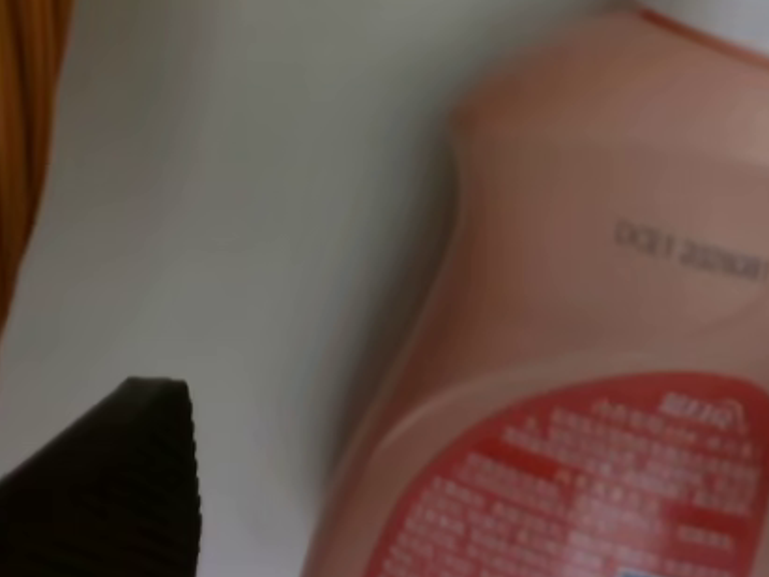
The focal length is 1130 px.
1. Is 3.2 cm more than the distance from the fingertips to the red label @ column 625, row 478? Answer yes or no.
yes
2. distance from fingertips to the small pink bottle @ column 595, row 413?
roughly 11 mm
